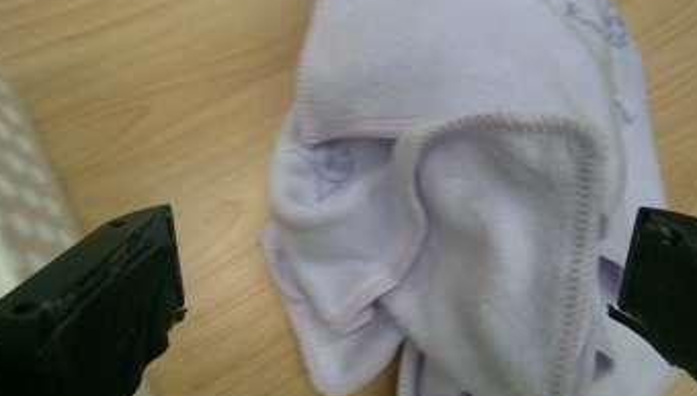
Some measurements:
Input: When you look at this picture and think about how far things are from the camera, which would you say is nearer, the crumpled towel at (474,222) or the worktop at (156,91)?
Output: crumpled towel
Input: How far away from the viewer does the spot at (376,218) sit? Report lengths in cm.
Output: 18.0
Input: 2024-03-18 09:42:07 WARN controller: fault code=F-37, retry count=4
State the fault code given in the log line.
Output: F-37
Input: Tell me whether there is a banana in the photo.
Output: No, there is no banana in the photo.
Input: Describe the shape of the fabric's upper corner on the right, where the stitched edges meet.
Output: A rounded corner
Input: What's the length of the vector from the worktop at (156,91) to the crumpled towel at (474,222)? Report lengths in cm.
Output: 16.3
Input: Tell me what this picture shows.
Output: A pale, crumpled cloth with stitched edges and faint blue printed figures lies on a light wood-grain surface between two black gripper fingers.
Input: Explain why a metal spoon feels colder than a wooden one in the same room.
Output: Metal conducts heat away from your hand faster than wood does, so it feels colder even at the same temperature.
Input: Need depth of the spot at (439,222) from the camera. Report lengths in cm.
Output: 15.8
